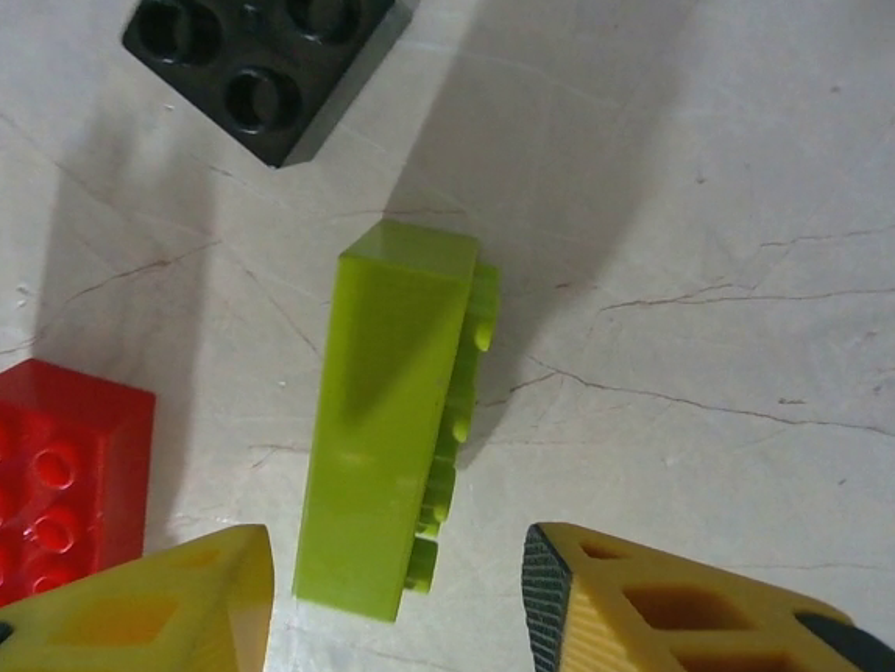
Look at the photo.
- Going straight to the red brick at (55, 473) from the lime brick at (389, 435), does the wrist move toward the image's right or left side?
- Left.
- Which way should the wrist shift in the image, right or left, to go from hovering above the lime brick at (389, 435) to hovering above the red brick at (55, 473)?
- Left.
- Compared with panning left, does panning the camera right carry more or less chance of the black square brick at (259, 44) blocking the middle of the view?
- Less.
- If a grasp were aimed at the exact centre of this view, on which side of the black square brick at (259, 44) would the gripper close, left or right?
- Right.
